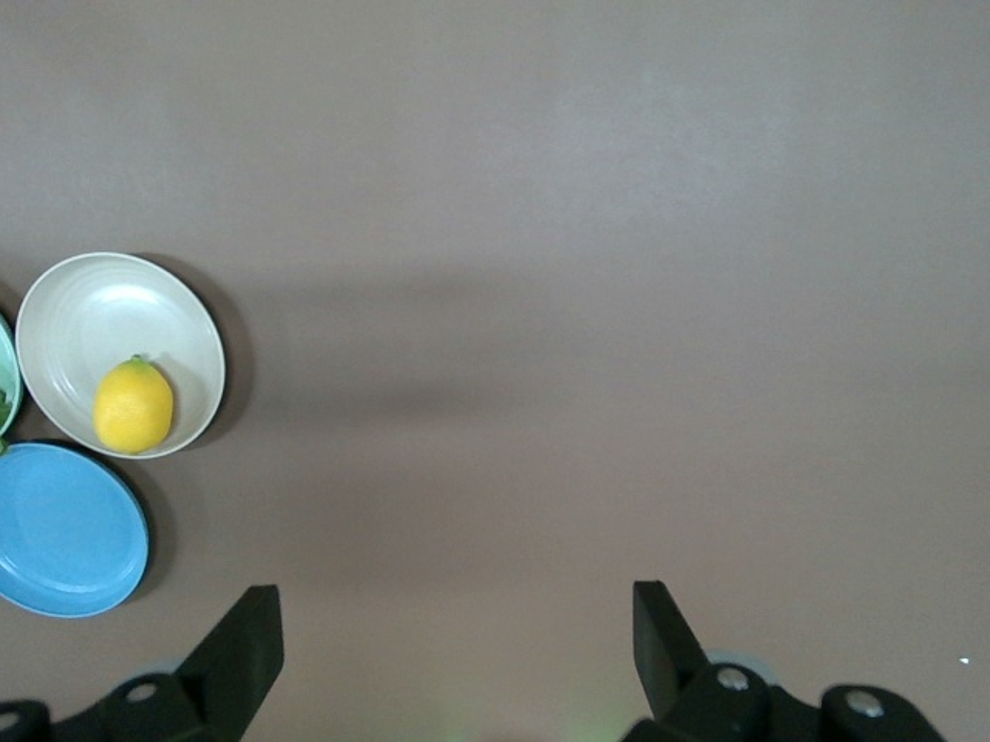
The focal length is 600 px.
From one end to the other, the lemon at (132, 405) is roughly 8.8 centimetres.
